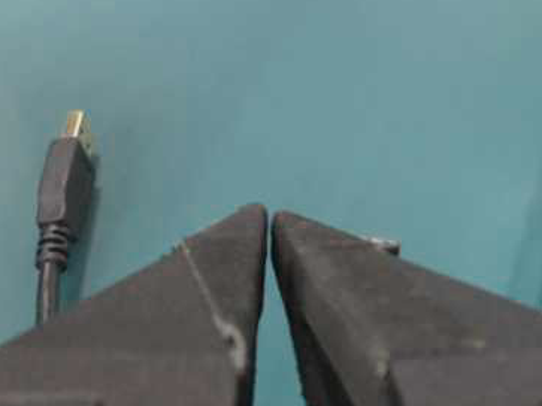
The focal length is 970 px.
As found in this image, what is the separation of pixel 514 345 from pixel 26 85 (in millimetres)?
214

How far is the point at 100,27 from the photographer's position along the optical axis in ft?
0.957

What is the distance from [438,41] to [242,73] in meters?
0.070

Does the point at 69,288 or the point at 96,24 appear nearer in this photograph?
the point at 69,288

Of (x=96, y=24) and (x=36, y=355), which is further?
(x=96, y=24)

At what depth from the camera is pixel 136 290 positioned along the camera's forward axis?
0.348 ft

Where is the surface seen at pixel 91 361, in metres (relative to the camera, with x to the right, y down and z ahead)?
(-0.016, 0.014, 0.086)

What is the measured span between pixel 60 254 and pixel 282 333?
0.073 m

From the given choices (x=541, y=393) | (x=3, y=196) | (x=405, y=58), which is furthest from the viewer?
(x=405, y=58)

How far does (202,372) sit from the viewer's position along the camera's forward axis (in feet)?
0.280

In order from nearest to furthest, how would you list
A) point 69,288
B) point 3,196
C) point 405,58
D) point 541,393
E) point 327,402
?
point 541,393 → point 327,402 → point 69,288 → point 3,196 → point 405,58

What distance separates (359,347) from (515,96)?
0.748 feet

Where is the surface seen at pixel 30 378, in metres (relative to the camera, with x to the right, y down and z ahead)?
(-0.020, 0.015, 0.082)

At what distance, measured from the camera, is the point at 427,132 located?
0.297 meters

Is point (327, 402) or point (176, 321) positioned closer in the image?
point (176, 321)

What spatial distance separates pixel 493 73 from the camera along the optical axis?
0.317 metres

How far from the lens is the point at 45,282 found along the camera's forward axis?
8.39 inches

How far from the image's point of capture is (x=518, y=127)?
30.6 centimetres

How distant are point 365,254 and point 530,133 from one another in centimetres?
19.8

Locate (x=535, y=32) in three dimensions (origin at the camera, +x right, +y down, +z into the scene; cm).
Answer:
(9.0, -5.8, 33.3)

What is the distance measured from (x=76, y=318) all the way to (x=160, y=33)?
209 millimetres

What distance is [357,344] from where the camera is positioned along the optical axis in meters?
0.101

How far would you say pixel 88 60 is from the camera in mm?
284
